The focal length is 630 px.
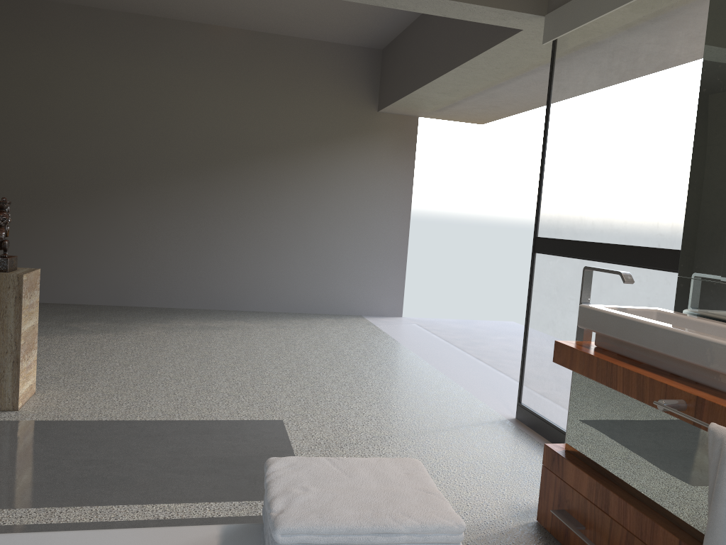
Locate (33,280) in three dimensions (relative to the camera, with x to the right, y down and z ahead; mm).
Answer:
(-1748, 77, 3337)

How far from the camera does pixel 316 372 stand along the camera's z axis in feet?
14.6

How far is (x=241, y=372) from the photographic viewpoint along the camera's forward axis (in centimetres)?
430

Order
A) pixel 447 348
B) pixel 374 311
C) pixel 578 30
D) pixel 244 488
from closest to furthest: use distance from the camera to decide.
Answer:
1. pixel 244 488
2. pixel 447 348
3. pixel 374 311
4. pixel 578 30

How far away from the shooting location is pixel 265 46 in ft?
22.0

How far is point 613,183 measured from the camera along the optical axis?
5320 mm

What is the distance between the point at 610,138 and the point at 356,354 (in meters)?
2.85

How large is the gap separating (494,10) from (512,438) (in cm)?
234

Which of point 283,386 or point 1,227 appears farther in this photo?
point 283,386

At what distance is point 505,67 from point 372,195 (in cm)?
271

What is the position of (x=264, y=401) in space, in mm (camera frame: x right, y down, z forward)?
(-580, 791, 3684)

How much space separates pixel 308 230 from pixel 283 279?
0.61m

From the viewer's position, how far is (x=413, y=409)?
376 centimetres

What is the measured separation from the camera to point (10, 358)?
3.17m

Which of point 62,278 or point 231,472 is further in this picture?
point 62,278

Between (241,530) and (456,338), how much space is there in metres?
5.16

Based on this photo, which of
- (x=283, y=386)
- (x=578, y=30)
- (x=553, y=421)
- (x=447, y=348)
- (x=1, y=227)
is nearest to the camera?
(x=1, y=227)

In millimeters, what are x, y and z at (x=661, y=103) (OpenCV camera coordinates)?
(2367, -1287, 4991)

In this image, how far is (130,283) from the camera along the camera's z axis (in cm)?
661

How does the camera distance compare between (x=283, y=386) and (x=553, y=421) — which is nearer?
(x=283, y=386)

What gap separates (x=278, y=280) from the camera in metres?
6.98

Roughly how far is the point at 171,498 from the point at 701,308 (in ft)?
6.85

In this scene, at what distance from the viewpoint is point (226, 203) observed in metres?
6.77
